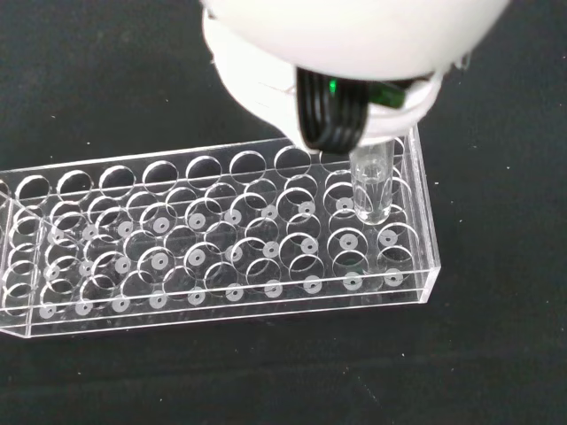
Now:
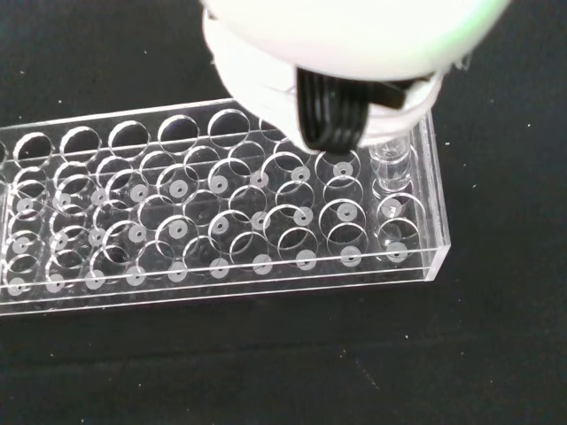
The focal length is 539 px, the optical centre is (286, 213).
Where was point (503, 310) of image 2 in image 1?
[488, 330]
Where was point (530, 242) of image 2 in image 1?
[510, 270]
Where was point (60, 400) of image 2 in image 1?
[86, 414]
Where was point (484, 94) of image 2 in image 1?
[467, 140]
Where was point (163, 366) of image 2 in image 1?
[182, 382]
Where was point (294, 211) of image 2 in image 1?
[303, 239]
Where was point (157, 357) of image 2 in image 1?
[176, 373]
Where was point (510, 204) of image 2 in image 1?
[493, 237]
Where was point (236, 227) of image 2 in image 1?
[249, 255]
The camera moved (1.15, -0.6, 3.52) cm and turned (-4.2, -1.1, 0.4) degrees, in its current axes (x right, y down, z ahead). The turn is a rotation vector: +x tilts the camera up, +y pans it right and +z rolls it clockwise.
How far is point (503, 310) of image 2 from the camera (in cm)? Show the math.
Match in image 1: (488, 330)
Lens distortion: small
Corrected for the turn = (488, 330) rotated by (4.2, 1.1, -0.4) degrees = (498, 288)
Shift in y = 288 - 310 = -22 px
Pixels from centre = 288 - 213 = 75 px
Depth = (focal length × move down - pixels from centre × move ahead) / shift = (539 × (-0.6) - 75 × 3.52) / (-22) = (-323.4 - 264) / (-22) = -587.4 / (-22) = 26.7 cm
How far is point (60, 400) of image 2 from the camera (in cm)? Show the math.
Match in image 1: (86, 414)
Lens distortion: small
Corrected for the turn = (86, 414) rotated by (4.2, 1.1, -0.4) degrees = (104, 370)
Shift in x = 104 - 60 = 44 px
Pixels from centre = 104 - 286 = -182 px
Depth = (focal length × move right - pixels from centre × move ahead) / shift = (539 × 1.15 - (-182) × 3.52) / 44 = (619.85 - (-640.64)) / 44 = 1260.49 / 44 = 28.6 cm
